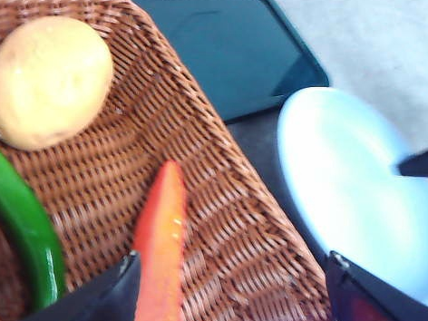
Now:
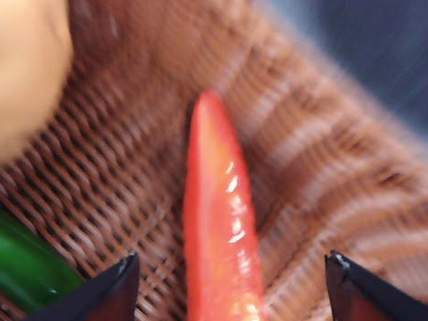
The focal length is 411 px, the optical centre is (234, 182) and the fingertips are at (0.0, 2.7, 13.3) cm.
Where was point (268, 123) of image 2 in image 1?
[208, 185]
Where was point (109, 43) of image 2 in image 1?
[116, 116]
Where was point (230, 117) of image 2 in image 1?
[184, 177]
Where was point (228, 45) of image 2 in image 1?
[200, 133]
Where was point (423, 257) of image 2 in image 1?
[275, 291]
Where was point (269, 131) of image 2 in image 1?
[207, 190]
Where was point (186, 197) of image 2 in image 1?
[142, 217]
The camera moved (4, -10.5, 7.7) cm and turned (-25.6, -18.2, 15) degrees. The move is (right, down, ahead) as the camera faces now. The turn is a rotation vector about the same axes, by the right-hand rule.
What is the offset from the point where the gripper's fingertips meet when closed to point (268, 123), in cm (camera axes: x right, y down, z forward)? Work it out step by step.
Same point in image 1: (208, 185)
Lens distortion: small
Corrected for the turn = (208, 185) rotated by (25.6, 18.2, -15) degrees = (321, -25)
Disparity in y = -25 − 123 = -148 px
Pixels from centre = -25 − 182 = -207 px
Depth = (focal length × move down − pixels from centre × move ahead) / disparity = (411 × (-10.5) − (-207) × 7.7) / (-148) = (-4315.5 − (-1593.9)) / (-148) = -2721.6 / (-148) = 18.4 cm
Right of the camera = (x − centre x) × depth / focal length = (268 − 234) × 18.4 / 411 = 1.5 cm
Down from the camera = (y − centre y) × depth / focal length = (123 − 182) × 18.4 / 411 = -2.6 cm
Offset = (right, down, depth) − fingertips = (1.5, -2.6, 18.4) − (0.0, 2.7, 13.3) = (1.5, -5.3, 5.1) cm
Is that point where the fingertips would close? no
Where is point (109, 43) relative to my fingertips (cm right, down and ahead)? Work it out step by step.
Same point in image 1: (116, 116)
Lens distortion: small
Corrected for the turn = (116, 116) rotated by (25.6, 18.2, -15) degrees = (201, -70)
Disparity in y = -70 − 43 = -113 px
Pixels from centre = -70 − 182 = -252 px
Depth = (focal length × move down − pixels from centre × move ahead) / disparity = (411 × (-10.5) − (-252) × 7.7) / (-113) = (-4315.5 − (-1940.4)) / (-113) = -2375.1 / (-113) = 21.0 cm
Right of the camera = (x − centre x) × depth / focal length = (109 − 234) × 21.0 / 411 = -6.4 cm
Down from the camera = (y − centre y) × depth / focal length = (43 − 182) × 21.0 / 411 = -7.1 cm
Offset = (right, down, depth) − fingertips = (-6.4, -7.1, 21.0) − (0.0, 2.7, 13.3) = (-6.4, -9.8, 7.7) cm
Is that point where the fingertips would close? no
